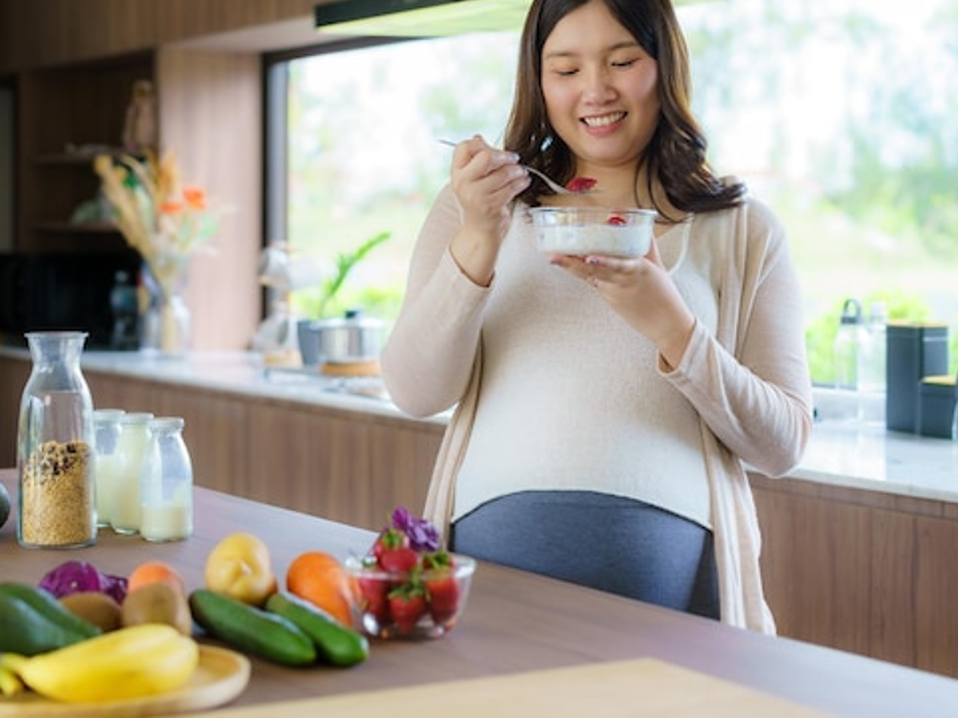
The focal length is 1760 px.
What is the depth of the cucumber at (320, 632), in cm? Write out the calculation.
Endpoints: (266, 602), (366, 660)
Actual size ≈ 10.3 cm
Size in pixels = √((366 - 266)² + (660 - 602)²) = 116 px
Distance from the camera = focal length × actual size / size in pixels = 1760 × 10.3 / 116 = 156.3 cm
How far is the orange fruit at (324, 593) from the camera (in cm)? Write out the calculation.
Endpoints: (286, 569), (353, 609)
Actual size ≈ 7.5 cm
Size in pixels = √((353 - 286)² + (609 - 569)²) = 78 px
Distance from the camera = focal length × actual size / size in pixels = 1760 × 7.5 / 78 = 169.2 cm
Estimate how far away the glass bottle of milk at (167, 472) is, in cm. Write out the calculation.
Endpoints: (167, 417), (166, 541)
Actual size ≈ 15.5 cm
Size in pixels = √((167 - 166)² + (541 - 417)²) = 124 px
Distance from the camera = focal length × actual size / size in pixels = 1760 × 15.5 / 124 = 220.0 cm
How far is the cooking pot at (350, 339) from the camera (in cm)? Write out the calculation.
Endpoints: (313, 329), (386, 329)
Actual size ≈ 19.1 cm
Size in pixels = 386 - 313 = 73 px
Distance from the camera = focal length × actual size / size in pixels = 1760 × 19.1 / 73 = 460.5 cm
